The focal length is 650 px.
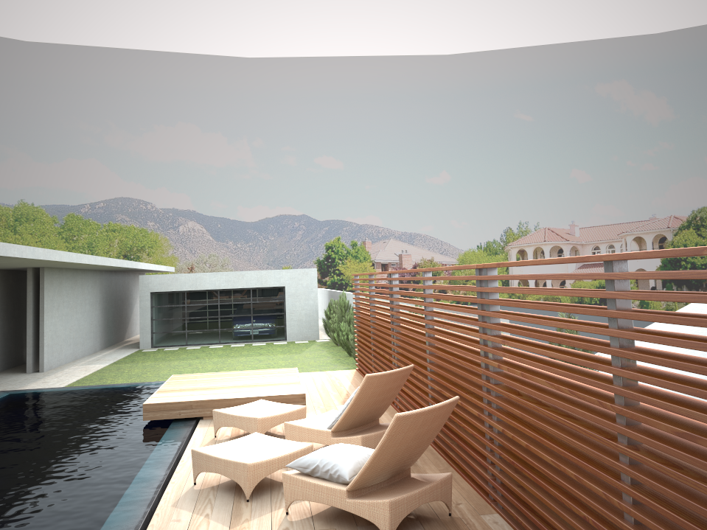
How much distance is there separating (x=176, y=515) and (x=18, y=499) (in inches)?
60.1

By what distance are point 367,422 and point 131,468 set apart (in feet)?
7.37

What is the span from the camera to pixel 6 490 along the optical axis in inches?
225

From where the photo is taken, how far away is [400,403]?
818cm

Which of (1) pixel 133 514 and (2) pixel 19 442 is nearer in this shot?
(1) pixel 133 514

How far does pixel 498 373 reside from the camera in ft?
15.3

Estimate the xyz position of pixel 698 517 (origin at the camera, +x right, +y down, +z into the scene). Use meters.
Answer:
(1.32, 0.96, 2.59)

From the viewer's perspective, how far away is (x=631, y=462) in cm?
301

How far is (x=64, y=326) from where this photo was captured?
20.6m

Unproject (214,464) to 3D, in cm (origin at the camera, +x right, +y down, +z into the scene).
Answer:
(-113, 161, 543)

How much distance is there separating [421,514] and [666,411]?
2.35 meters

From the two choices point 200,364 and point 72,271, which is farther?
point 72,271

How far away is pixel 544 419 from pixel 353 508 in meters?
1.39

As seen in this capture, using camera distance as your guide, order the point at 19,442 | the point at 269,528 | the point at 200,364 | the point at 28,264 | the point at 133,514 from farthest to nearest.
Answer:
the point at 200,364, the point at 28,264, the point at 19,442, the point at 133,514, the point at 269,528

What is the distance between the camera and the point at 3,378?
1771 cm

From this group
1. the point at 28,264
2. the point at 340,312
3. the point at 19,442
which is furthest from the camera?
the point at 340,312

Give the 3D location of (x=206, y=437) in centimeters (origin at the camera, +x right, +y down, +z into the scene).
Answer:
(-161, 189, 731)

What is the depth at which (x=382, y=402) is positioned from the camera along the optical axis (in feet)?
20.7

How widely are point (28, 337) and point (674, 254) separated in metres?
19.4

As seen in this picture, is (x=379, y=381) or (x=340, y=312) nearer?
(x=379, y=381)

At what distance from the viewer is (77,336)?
22034 millimetres

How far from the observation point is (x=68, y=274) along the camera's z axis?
69.2 ft

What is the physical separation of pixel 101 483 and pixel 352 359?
43.3ft
